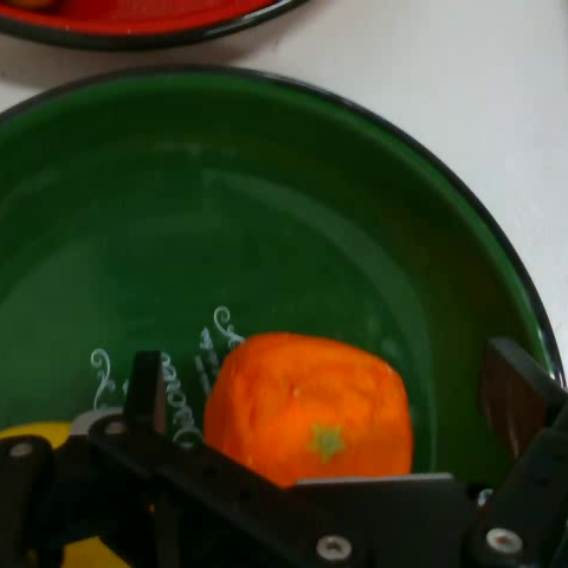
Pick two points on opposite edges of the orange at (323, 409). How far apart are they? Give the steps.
Physical size: about 5.5 cm
Endpoints: (206, 409), (408, 409)
Size in pixels = 408 - 206 = 202 px
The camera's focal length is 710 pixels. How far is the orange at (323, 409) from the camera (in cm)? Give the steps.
Distance = focal length * physical size / size in pixels = 710 * 5.5 / 202 = 19.3 cm
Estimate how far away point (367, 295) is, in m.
0.236
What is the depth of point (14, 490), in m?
0.114
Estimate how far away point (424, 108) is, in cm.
25.4
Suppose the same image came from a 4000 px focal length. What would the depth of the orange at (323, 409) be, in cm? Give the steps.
Distance = focal length * physical size / size in pixels = 4000 * 5.5 / 202 = 108.9 cm
